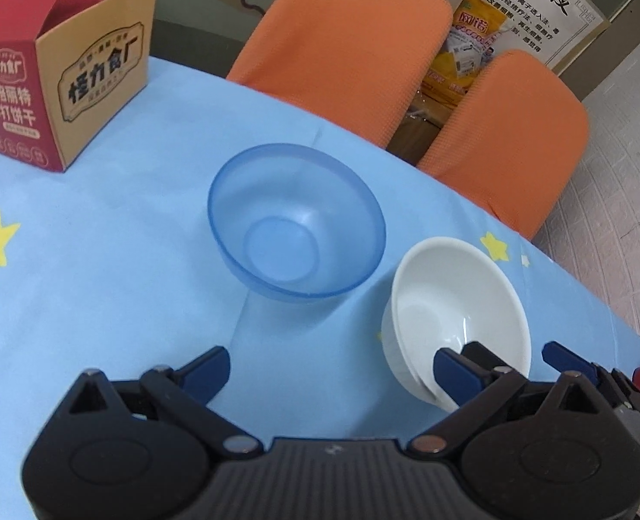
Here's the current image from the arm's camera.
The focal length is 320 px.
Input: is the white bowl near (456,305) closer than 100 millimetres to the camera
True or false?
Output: false
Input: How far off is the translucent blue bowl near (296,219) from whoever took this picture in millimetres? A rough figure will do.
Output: approximately 216 millimetres
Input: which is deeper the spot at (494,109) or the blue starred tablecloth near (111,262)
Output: the spot at (494,109)
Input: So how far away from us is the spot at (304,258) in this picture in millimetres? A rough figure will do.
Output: approximately 204 millimetres
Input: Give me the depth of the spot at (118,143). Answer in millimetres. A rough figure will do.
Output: approximately 194 millimetres
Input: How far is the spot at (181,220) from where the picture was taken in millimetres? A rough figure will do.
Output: approximately 185 millimetres
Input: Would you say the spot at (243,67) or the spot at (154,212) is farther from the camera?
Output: the spot at (243,67)
